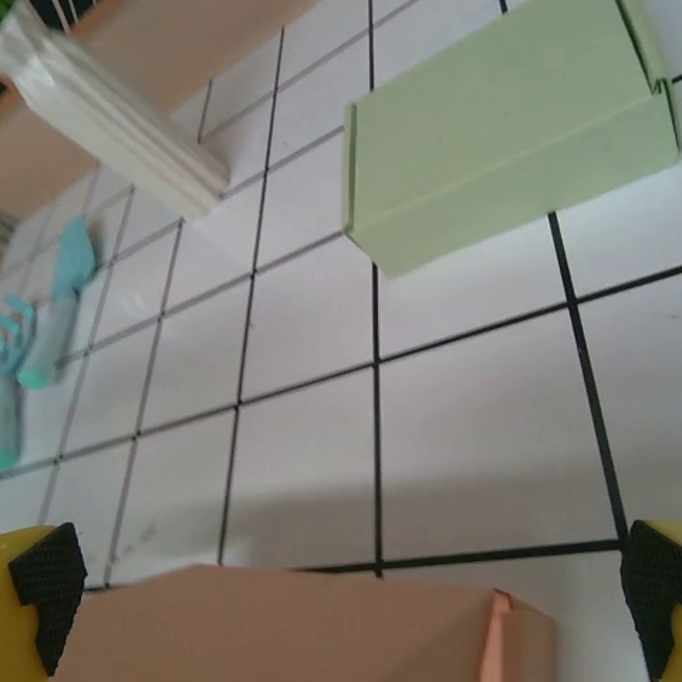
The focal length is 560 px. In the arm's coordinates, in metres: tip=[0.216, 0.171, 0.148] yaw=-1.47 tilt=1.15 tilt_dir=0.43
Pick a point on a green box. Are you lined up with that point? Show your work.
Green box: pixel (542, 112)
Going straight down, the gripper lands at: (596, 630)
Offset right in the image ≈ 0.041 m, after correcting for the viewing angle (in raw pixels, the point is left of the landing spot)
Offset up in the image ≈ 0.195 m
Image right, in the arm's axes = (cos(yaw), sin(yaw)) = (cos(-1.47), sin(-1.47)) = (0.101, -0.995)
Image up, in the arm's axes = (-sin(yaw), cos(yaw)) = (0.995, 0.101)
Move = offset right × image right + offset up × image up = 0.041 × (0.101, -0.995) + 0.195 × (0.995, 0.101) = (0.198, -0.021) m
Target = tip + move = (0.216, 0.171) + (0.198, -0.021) = (0.414, 0.150) m
Distance to move = √(0.198² + (-0.021)²) = 0.199 m
Lined up (within 0.02 m)? 0.199 ≥ 0.02, so no
